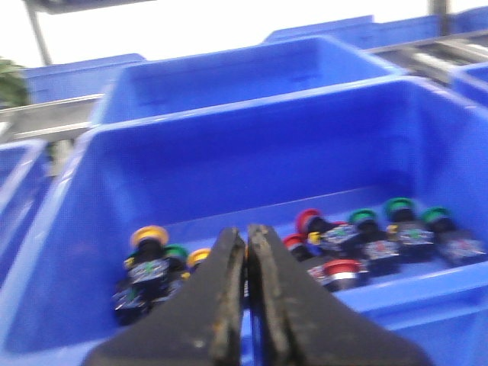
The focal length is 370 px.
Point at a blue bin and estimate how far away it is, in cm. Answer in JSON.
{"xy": [166, 87], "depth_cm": 77.1}
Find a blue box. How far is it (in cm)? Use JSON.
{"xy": [24, 179], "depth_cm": 38.3}
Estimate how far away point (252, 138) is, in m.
0.488
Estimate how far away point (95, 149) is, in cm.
44.5
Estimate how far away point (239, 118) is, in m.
0.473
